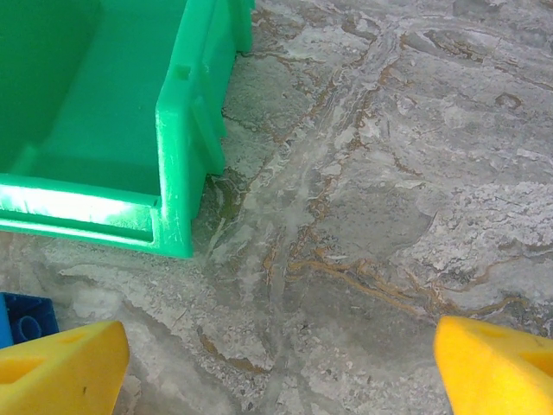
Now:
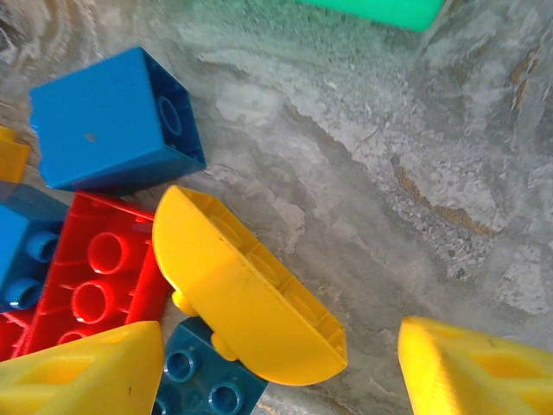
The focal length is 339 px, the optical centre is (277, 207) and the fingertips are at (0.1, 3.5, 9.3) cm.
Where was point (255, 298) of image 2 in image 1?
out of view
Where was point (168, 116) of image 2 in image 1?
[28, 329]
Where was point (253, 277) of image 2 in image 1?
out of view
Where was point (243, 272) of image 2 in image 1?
out of view
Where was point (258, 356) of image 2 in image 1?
out of view
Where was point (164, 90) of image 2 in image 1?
[26, 310]
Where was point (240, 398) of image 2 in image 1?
out of view
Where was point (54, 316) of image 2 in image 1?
out of view
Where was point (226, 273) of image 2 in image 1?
out of view
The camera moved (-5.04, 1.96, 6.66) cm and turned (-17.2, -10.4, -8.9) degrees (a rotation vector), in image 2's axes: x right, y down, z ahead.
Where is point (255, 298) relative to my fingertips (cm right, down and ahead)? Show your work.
Same point in image 1: out of view, so can't triangulate
Estimated depth ≈ 8.7 cm
Right of the camera = (x - centre x) · depth / focal length = (255 - 277) · 8.7 / 339 = -0.6 cm
Down from the camera = (y - centre y) · depth / focal length = (298 - 207) · 8.7 / 339 = 2.3 cm
Offset = (right, down, depth) - fingertips = (-0.6, 2.3, 8.7) - (0.1, 3.5, 9.3) = (-0.7, -1.2, -0.6) cm
Between the fingers? maybe
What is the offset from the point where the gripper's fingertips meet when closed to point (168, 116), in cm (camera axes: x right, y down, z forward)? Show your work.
Same point in image 1: (28, 329)
Lens distortion: small
Without the rotation = (28, 329) rotated by (17.2, 10.4, 8.9) degrees = (114, 186)
Disparity in y = 186 - 116 = 70 px
Pixels from centre = 186 - 207 = -21 px
Depth = (focal length · move down - pixels from centre · move ahead) / disparity = (339 · 1.96 - (-21) · 6.66) / 70 = (664.44 - (-139.86)) / 70 = 804.3 / 70 = 11.5 cm
Right of the camera = (x - centre x) · depth / focal length = (168 - 277) · 11.5 / 339 = -3.7 cm
Down from the camera = (y - centre y) · depth / focal length = (116 - 207) · 11.5 / 339 = -3.1 cm
Offset = (right, down, depth) - fingertips = (-3.7, -3.1, 11.5) - (0.1, 3.5, 9.3) = (-3.8, -6.6, 2.2) cm
Between the fingers? no
